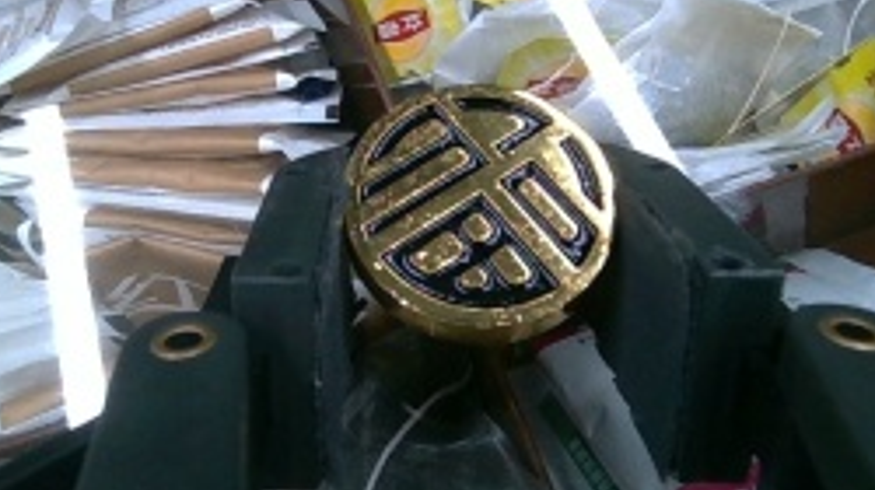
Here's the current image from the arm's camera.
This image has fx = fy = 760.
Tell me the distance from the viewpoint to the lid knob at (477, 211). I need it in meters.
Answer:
0.089
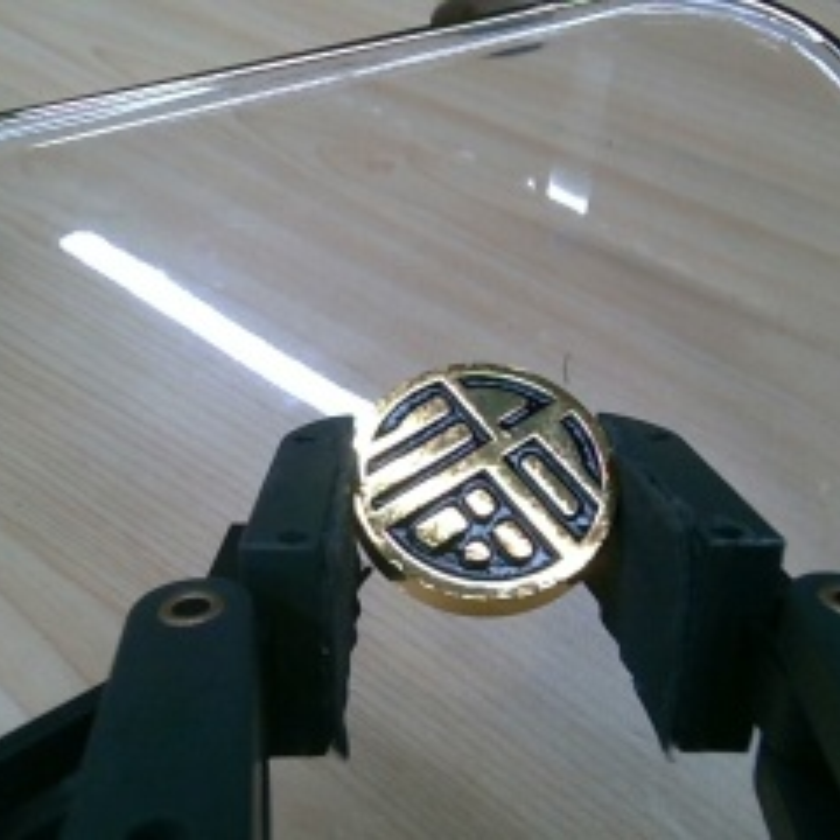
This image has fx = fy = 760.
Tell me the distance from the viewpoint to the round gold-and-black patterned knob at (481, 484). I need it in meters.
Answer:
0.092
